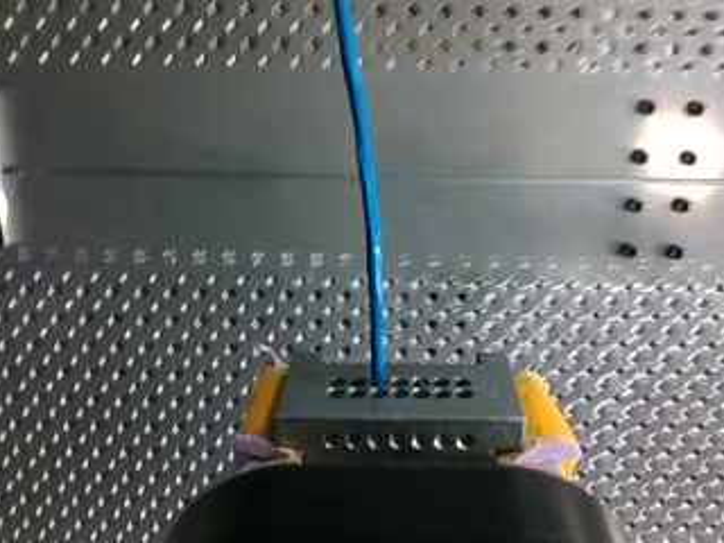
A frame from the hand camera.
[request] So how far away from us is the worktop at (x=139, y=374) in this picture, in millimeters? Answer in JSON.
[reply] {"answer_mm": 489}
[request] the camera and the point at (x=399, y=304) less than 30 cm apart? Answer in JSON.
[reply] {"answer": false}
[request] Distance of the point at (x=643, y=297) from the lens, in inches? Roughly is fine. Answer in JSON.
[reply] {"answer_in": 18}
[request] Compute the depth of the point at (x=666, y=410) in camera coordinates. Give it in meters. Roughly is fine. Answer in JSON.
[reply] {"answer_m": 0.47}
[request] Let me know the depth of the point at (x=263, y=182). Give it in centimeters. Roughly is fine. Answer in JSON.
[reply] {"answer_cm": 45}
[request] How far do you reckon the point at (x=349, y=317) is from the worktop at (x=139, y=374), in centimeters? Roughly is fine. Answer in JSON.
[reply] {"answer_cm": 16}
